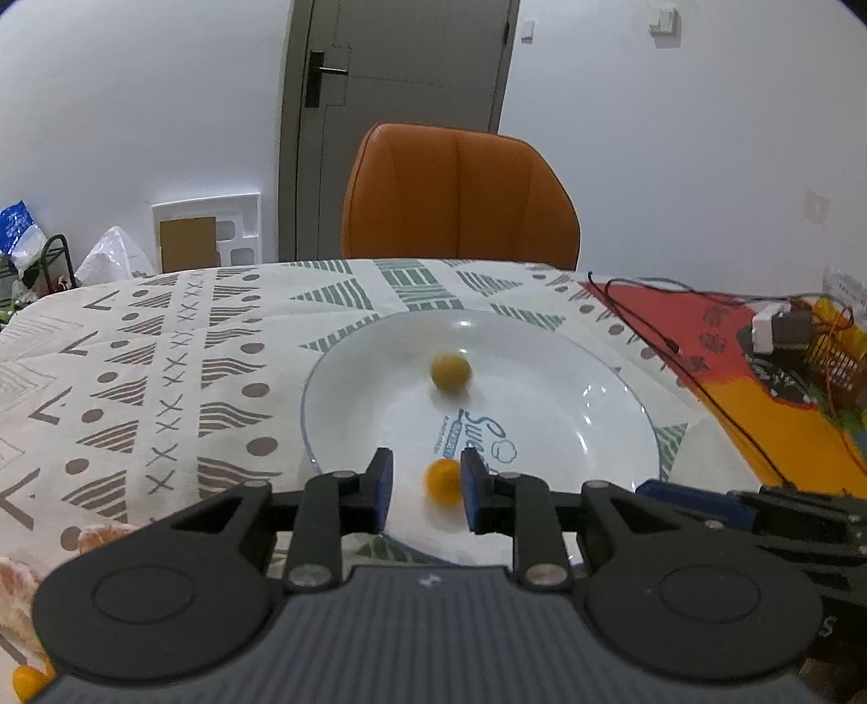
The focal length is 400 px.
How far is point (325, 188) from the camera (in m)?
1.466
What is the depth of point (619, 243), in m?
1.012
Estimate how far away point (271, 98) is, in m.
1.182
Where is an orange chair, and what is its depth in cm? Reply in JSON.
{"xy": [459, 201], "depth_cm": 70.8}
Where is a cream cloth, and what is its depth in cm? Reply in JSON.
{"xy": [163, 367], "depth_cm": 25.3}
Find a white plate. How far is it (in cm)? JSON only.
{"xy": [612, 428], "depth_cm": 23.9}
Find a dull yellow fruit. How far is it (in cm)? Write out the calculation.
Location: (451, 371)
Opposite edges: (444, 353), (458, 393)
Apparent size = √((458 − 444)² + (393 − 353)²) = 42 px
Real size ≈ 2.9 cm
Distance = focal length × real size / apparent size = 400 × 2.9 / 42 = 27.6 cm
